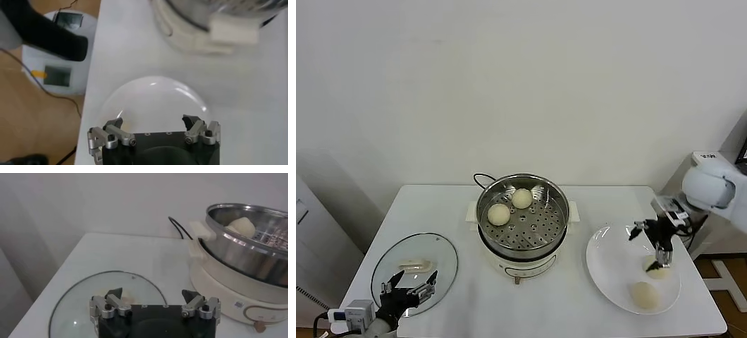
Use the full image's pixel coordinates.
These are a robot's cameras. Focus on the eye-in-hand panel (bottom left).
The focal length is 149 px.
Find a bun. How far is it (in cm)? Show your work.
Position in the image: (241, 226)
Edges: (232, 221), (255, 231)
Size in pixels = sqrt((255 - 232)^2 + (231 - 221)^2) = 25 px
Physical size: about 7.0 cm
Distance from the camera = focal length * physical size / size in pixels = 149 * 7.0 / 25 = 41.7 cm
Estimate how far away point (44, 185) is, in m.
0.56
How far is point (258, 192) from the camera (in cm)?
57.6
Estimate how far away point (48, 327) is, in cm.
33.2
